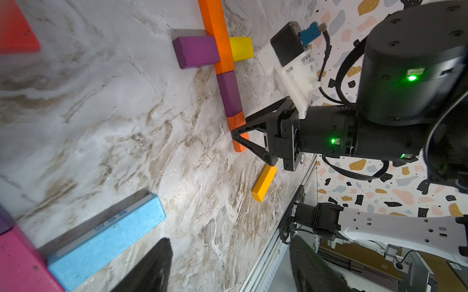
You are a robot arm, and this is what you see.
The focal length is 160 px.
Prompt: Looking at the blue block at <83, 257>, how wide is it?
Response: Roughly 3.1 cm.

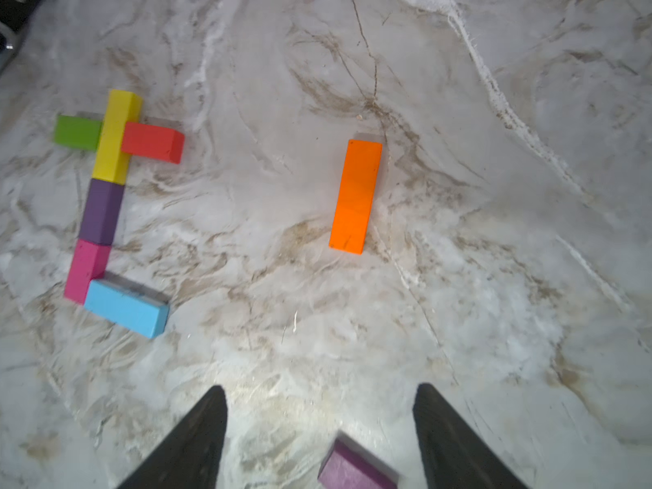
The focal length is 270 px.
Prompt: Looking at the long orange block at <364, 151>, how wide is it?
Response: Roughly 2.9 cm.

